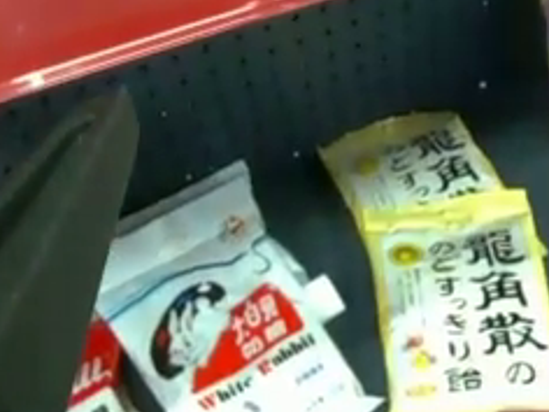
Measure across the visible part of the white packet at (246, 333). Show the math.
Actual size ≈ 12.0 cm
Endpoints: (150, 389), (306, 300)
Apparent size = √((306 − 150)² + (389 − 300)²) = 180 px
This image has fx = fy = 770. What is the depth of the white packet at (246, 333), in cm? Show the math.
Depth = focal length × actual size / apparent size = 770 × 12.0 / 180 = 51.3 cm
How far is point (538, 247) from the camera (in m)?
0.589
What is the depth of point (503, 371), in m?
0.517
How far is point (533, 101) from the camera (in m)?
0.730
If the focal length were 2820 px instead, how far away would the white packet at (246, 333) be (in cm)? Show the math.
Depth = focal length × actual size / apparent size = 2820 × 12.0 / 180 = 188.0 cm
